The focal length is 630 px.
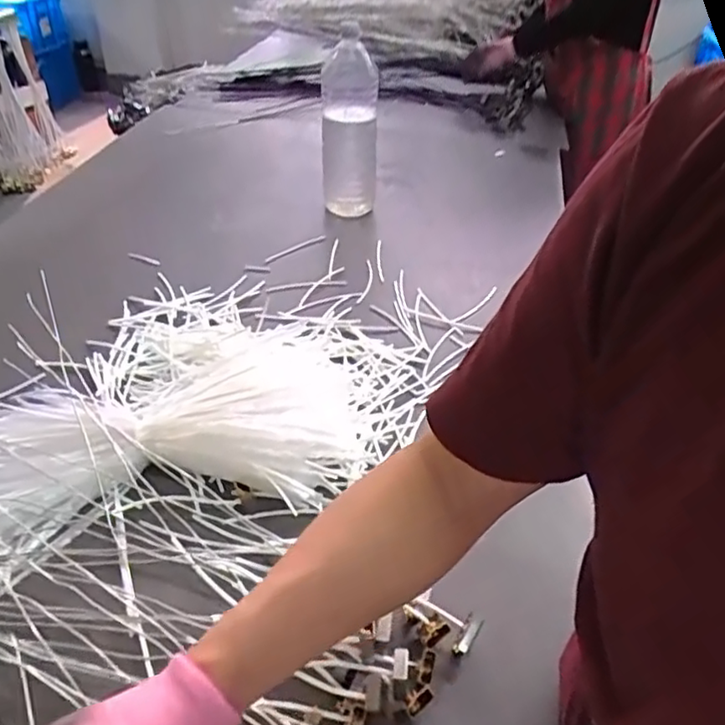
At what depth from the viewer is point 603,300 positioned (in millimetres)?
285

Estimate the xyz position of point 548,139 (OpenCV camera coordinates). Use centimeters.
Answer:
(46.0, -55.1, 156.8)

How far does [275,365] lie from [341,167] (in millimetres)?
497

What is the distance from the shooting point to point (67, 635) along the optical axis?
0.550 m

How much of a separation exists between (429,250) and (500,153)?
0.532m

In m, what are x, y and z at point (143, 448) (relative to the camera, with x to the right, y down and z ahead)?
(-0.231, 0.091, 0.671)

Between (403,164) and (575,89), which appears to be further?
(575,89)

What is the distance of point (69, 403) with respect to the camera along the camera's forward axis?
72.5 centimetres

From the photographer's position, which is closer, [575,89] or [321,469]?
[321,469]

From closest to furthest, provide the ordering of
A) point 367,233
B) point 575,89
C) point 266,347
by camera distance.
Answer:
point 266,347 < point 367,233 < point 575,89

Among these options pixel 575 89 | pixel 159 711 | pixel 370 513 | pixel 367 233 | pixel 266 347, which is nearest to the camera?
pixel 159 711

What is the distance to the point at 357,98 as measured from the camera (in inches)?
42.34

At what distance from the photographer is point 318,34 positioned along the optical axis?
7.577 feet

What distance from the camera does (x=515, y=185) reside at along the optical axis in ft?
4.741

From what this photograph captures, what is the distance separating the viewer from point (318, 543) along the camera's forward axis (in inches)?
15.70

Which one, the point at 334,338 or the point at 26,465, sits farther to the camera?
the point at 334,338

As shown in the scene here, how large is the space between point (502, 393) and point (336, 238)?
31.97 inches

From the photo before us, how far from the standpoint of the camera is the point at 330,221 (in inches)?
45.74

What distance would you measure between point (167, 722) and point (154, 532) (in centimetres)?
30.6

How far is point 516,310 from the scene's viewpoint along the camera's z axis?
34.6cm

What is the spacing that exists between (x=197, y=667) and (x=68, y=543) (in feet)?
1.076

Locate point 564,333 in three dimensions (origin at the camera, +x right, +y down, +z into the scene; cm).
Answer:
(10.3, -1.5, 32.3)

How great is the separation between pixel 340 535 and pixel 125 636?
0.273m
